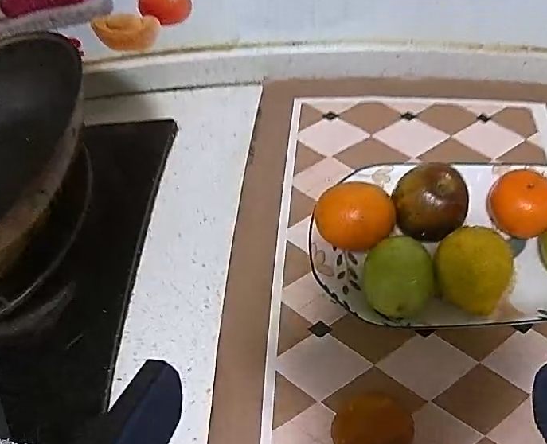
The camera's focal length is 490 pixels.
Input: Let me know the depth of the spot at pixel x=529, y=409. I need it in centimetres. No need to be exact. Answer in JSON.
Output: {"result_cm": 31}
Input: Let me know the depth of the spot at pixel x=298, y=370. I need it in centimetres. No need to be exact. Answer in JSON.
Output: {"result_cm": 37}
Input: Let me know the depth of the spot at pixel x=390, y=211. I need it in centimetres. No need to be exact. Answer in JSON.
Output: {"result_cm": 37}
